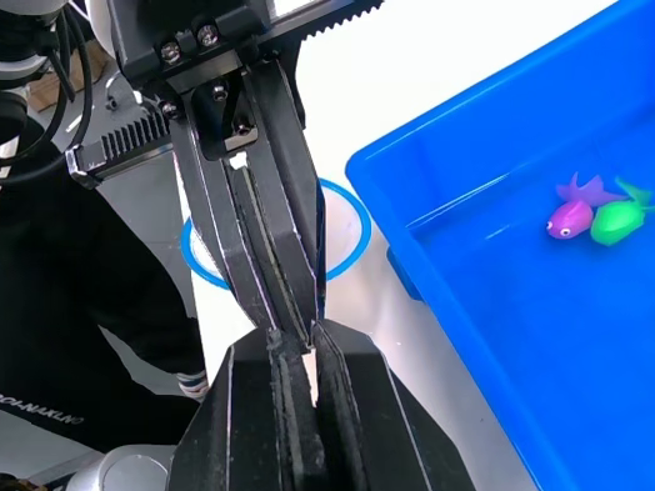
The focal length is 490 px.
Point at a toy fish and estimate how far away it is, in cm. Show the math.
Position in the image: (573, 219)
Endpoints: (548, 229), (602, 182)
Apparent size = √((602 - 548)² + (229 - 182)²) = 72 px
Real size ≈ 3.5 cm
Depth = focal length × real size / apparent size = 490 × 3.5 / 72 = 23.8 cm
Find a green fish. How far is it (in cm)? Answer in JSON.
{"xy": [616, 219], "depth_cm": 23.0}
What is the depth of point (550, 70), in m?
0.239
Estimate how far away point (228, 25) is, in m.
0.116
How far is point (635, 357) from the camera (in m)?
0.211
